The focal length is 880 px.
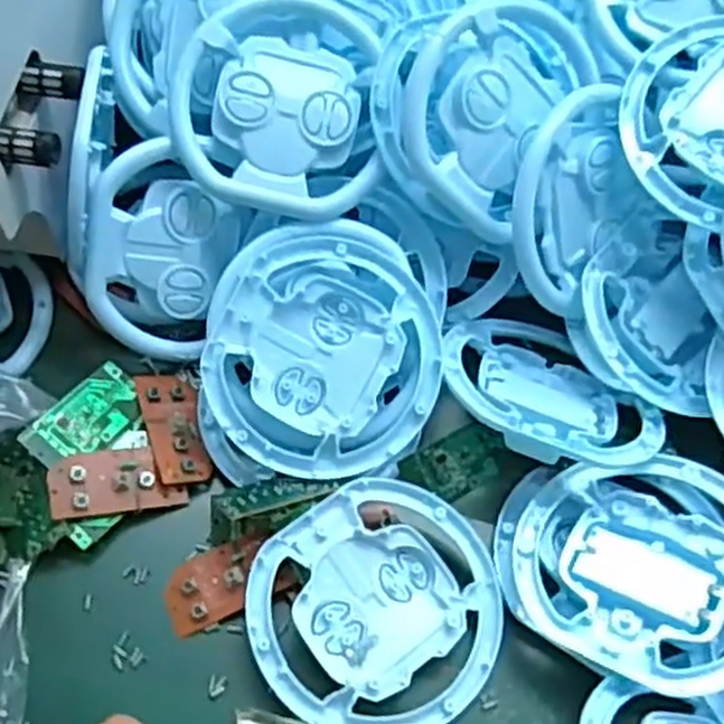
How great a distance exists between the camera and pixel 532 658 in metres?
0.376

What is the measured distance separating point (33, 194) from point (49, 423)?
107 mm

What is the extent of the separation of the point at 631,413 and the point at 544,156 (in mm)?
125

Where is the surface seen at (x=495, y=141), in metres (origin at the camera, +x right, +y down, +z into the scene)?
(0.059, -0.099, 0.403)

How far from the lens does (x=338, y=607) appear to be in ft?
1.205

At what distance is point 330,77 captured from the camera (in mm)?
410

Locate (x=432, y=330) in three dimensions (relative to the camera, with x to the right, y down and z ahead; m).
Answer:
(0.031, -0.014, 0.396)

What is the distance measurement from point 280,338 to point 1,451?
5.46 inches

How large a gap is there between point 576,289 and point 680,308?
54 millimetres

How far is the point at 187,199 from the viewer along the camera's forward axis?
40.7 centimetres

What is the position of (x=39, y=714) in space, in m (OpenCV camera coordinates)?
(-0.132, 0.144, 0.347)

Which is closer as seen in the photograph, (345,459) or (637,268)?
(345,459)

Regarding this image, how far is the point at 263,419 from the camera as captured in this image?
390 mm

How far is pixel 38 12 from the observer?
392mm

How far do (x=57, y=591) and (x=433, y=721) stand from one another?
0.556ft

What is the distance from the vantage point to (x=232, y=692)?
35.8 centimetres

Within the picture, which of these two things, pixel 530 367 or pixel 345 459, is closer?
pixel 345 459

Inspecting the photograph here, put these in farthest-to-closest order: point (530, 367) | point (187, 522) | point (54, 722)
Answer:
point (530, 367)
point (187, 522)
point (54, 722)

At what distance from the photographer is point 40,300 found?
44.7 centimetres

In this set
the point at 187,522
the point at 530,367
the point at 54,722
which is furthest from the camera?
the point at 530,367

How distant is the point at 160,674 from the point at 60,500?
0.284ft

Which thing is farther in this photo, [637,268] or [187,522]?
[637,268]

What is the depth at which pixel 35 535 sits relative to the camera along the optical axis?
0.378 meters
